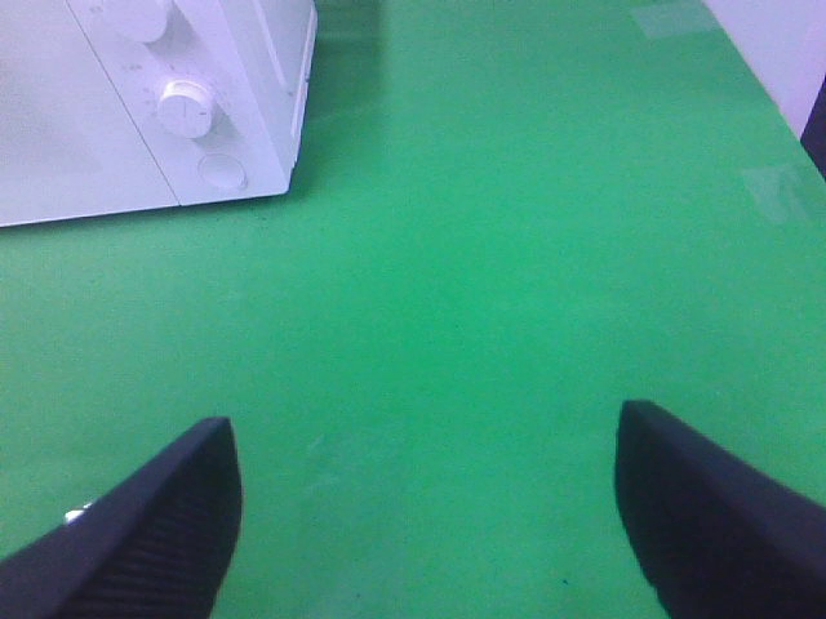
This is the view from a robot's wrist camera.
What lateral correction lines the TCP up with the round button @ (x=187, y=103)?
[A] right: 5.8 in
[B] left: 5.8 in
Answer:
B
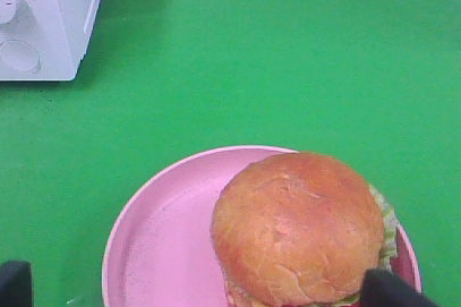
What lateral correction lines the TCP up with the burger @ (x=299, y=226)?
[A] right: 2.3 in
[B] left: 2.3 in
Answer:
A
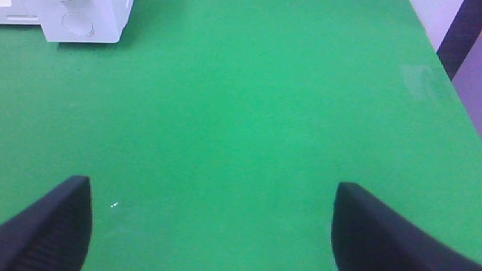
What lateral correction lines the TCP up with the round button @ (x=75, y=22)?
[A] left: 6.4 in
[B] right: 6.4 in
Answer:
A
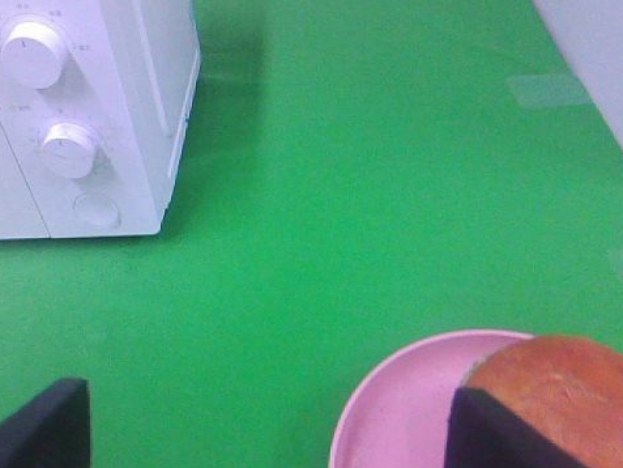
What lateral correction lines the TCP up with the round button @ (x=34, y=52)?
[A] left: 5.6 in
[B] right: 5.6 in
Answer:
A
